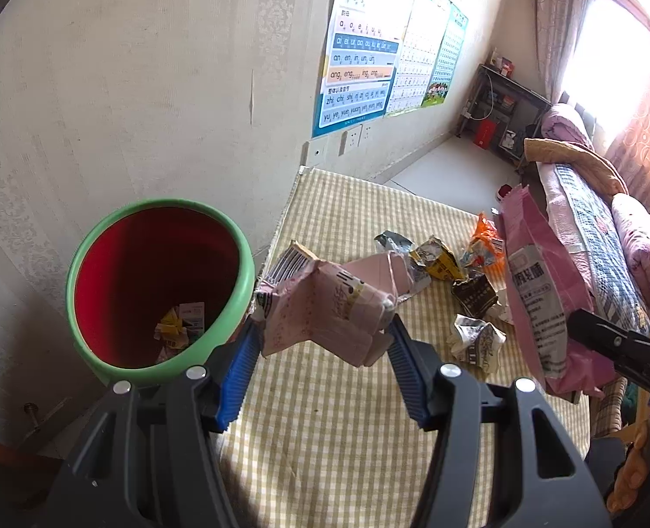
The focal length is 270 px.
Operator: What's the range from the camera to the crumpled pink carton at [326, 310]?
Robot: around 11.7 centimetres
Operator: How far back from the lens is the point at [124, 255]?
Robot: around 31.3 centimetres
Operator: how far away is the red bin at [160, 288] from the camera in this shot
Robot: around 39.6 centimetres
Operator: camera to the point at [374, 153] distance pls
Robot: around 99.2 centimetres
